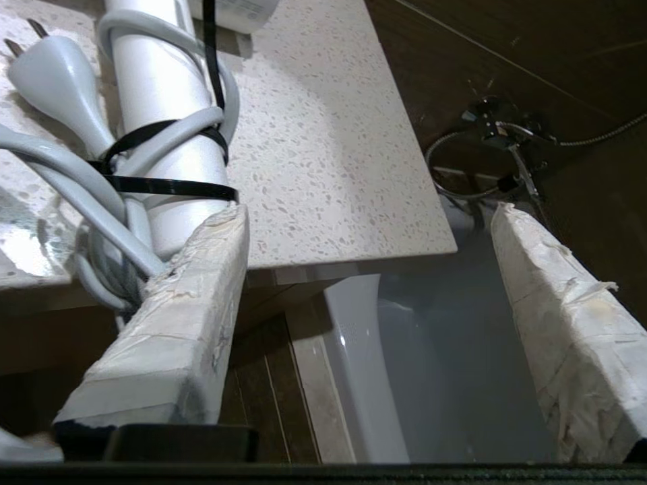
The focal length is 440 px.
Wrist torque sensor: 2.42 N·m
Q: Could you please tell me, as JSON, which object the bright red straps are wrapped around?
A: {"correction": "the straps are black, not bright red", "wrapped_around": "a white cylindrical object and its cord"}
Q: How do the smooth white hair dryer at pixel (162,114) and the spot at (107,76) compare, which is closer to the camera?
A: smooth white hair dryer at pixel (162,114)
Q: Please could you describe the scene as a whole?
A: The view looks down over a pale speckled countertop in what appears to be a bathroom, with a white cylindrical appliance, its cord and its plug on the left. Beyond the counter are a white tub, a metal tap with a hose, and dark brown surfaces. Two gripper fingers wrapped in worn whitish tape reach in from the bottom.
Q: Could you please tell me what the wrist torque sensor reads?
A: It reads 2.42 N·m.
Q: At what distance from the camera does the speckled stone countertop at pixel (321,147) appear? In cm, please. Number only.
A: 30.0
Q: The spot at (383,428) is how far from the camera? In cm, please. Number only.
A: 53.3
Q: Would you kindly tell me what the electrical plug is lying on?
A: The plug is lying on the pale speckled countertop.
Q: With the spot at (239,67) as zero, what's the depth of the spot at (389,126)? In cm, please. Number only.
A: 8.5
